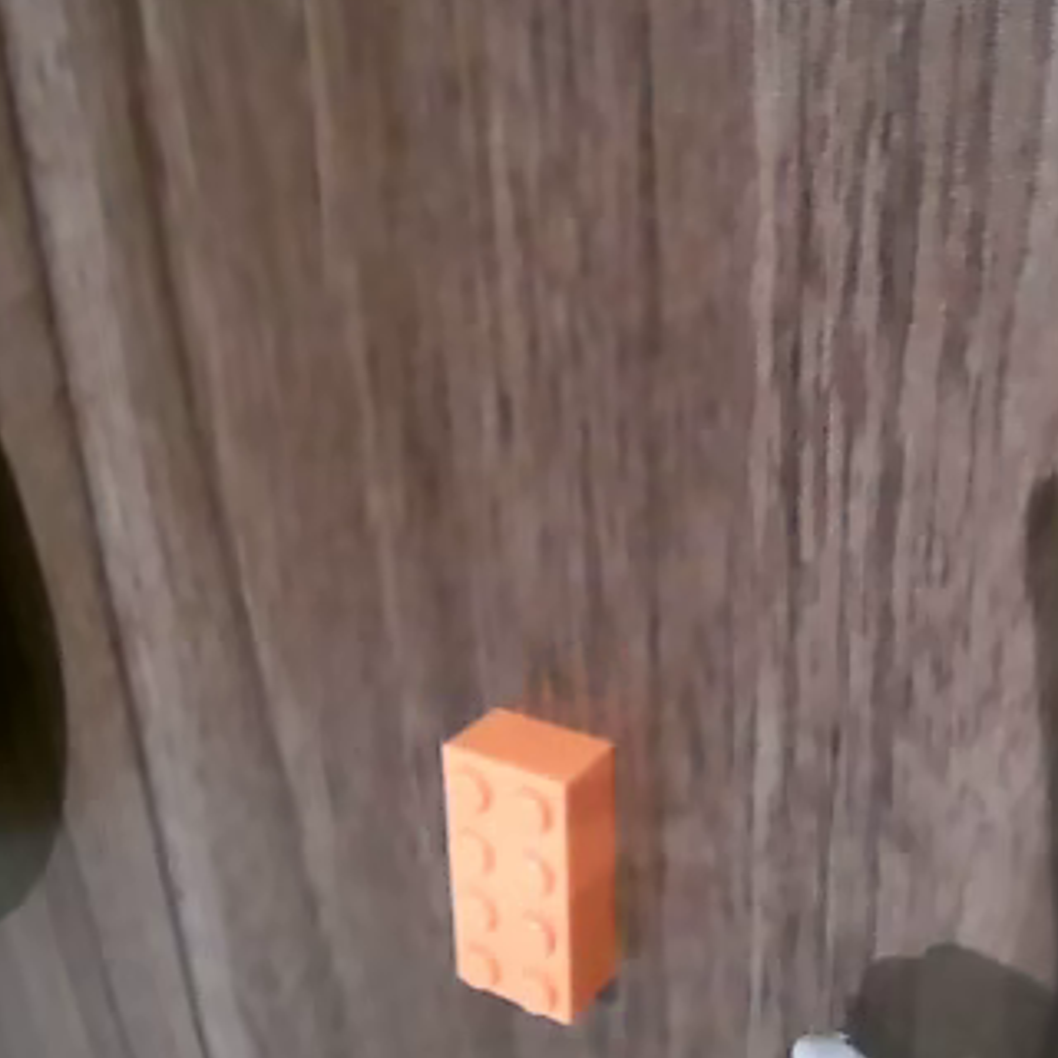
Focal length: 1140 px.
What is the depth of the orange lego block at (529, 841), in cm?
13.3
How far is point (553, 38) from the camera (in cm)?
10.4
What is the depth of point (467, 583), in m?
0.132
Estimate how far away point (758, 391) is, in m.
0.106
